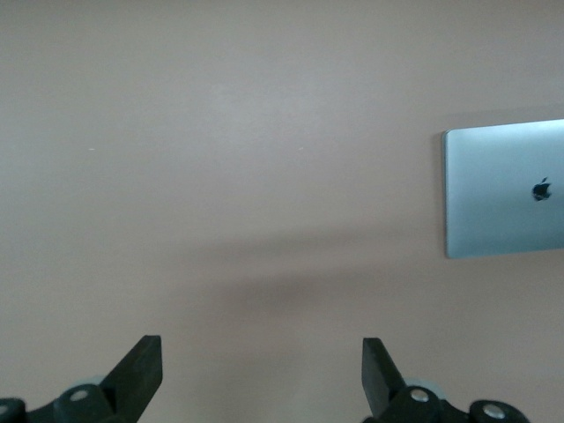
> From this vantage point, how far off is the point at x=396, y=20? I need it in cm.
51.6 cm
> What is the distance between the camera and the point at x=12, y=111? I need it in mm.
524 mm
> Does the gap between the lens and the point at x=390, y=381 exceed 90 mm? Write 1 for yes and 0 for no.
1
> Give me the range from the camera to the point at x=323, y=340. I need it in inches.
23.0 in
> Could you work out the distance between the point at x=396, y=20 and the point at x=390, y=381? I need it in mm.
551 mm
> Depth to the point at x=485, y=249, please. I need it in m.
0.561 m
